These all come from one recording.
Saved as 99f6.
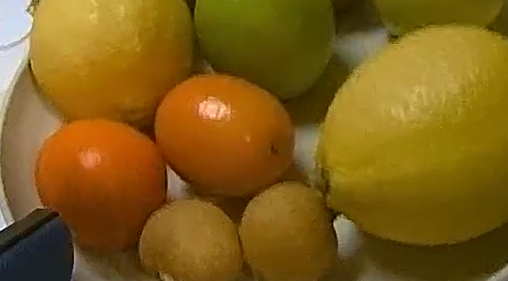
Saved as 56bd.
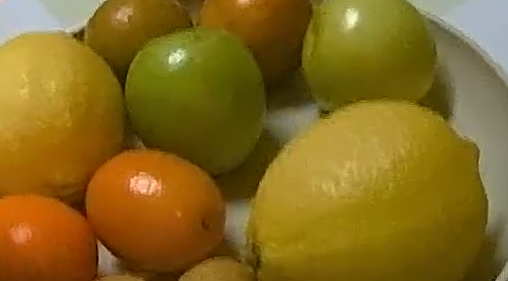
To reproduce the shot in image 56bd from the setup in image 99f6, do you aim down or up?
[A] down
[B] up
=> B
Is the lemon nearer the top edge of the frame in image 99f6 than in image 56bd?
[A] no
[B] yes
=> B
